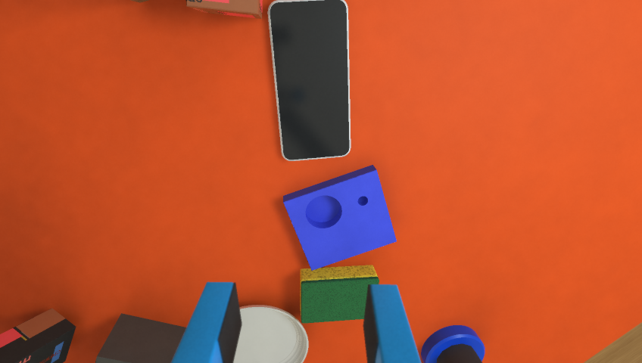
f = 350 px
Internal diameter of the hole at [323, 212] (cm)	4.2
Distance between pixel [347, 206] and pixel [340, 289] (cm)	10.4
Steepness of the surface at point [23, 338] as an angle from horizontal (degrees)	90
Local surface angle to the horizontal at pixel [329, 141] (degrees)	0
